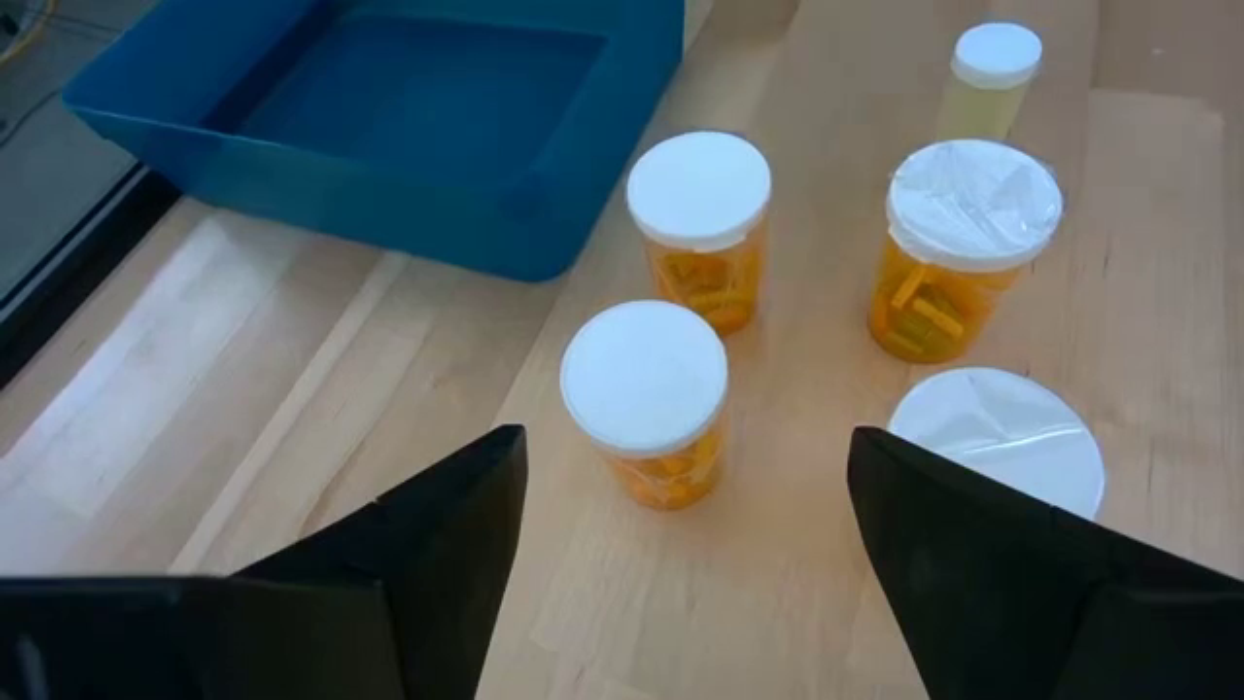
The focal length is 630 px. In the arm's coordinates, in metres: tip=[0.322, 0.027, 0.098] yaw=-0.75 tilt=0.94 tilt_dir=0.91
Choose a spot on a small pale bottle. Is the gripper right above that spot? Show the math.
Small pale bottle: pixel (996, 65)
Where the gripper would land: (703, 605)
Gap right in the picture ≈ 0.113 m
Gap up in the picture ≈ 0.157 m
Picture right, in the arm's axes = (cos(yaw), sin(yaw)) = (cos(-0.75), sin(-0.75)) = (0.732, -0.682)
Picture up, in the arm's axes = (-sin(yaw), cos(yaw)) = (0.682, 0.732)
Move = gap right · picture right + gap up · picture up = 0.113 · (0.732, -0.682) + 0.157 · (0.682, 0.732) = (0.190, 0.038) m
Target = tip + move = (0.322, 0.027) + (0.190, 0.038) = (0.512, 0.065) m
Length of the move = √(0.190² + 0.038²) = 0.194 m
Lined up (within 0.02 m)? 0.194 ≥ 0.02, so no
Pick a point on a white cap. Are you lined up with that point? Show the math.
White cap: pixel (696, 183)
Where the gripper would land: (703, 605)
Gap right in the picture ≈ 0.008 m
Gap up in the picture ≈ 0.112 m
Picture right, in the arm's axes = (cos(yaw), sin(yaw)) = (cos(-0.75), sin(-0.75)) = (0.732, -0.682)
Picture up, in the arm's axes = (-sin(yaw), cos(yaw)) = (0.682, 0.732)
Move = gap right · picture right + gap up · picture up = 0.008 · (0.732, -0.682) + 0.112 · (0.682, 0.732) = (0.082, 0.077) m
Target = tip + move = (0.322, 0.027) + (0.082, 0.077) = (0.404, 0.104) m
Length of the move = √(0.082² + 0.077²) = 0.112 m
Lined up (within 0.02 m)? 0.112 ≥ 0.02, so no
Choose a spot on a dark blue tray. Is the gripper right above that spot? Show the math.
Dark blue tray: pixel (409, 125)
Where the gripper would land: (703, 605)
Gap right in the picture ≈ -0.144 m
Gap up in the picture ≈ 0.253 m
Picture right, in the arm's axes = (cos(yaw), sin(yaw)) = (cos(-0.75), sin(-0.75)) = (0.732, -0.682)
Picture up, in the arm's axes = (-sin(yaw), cos(yaw)) = (0.682, 0.732)
Move = gap right · picture right + gap up · picture up = -0.144 · (0.732, -0.682) + 0.253 · (0.682, 0.732) = (0.067, 0.283) m
Target = tip + move = (0.322, 0.027) + (0.067, 0.283) = (0.389, 0.310) m
Length of the move = √(0.067² + 0.283²) = 0.291 m
Lined up (within 0.02 m)? 0.291 ≥ 0.02, so no
